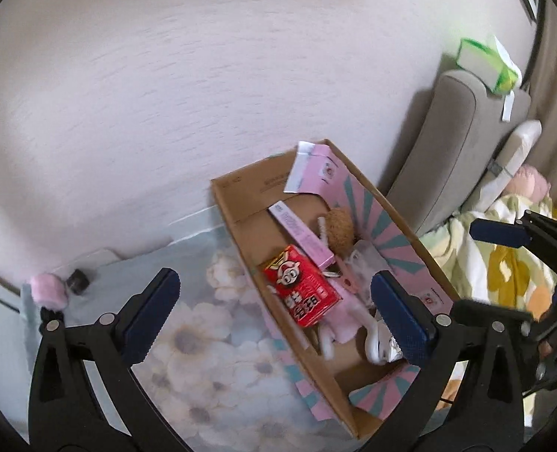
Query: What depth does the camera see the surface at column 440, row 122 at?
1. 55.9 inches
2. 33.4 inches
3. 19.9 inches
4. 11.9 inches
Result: 4
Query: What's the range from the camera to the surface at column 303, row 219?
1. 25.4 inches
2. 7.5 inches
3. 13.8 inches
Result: 3
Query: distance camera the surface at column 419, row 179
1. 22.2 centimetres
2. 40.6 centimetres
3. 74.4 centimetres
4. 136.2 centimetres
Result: 2
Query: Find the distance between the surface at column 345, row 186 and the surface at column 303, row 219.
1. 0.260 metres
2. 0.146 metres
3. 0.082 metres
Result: 3
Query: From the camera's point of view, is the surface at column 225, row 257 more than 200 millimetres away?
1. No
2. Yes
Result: 2
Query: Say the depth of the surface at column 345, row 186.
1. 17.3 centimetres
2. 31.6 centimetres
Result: 2
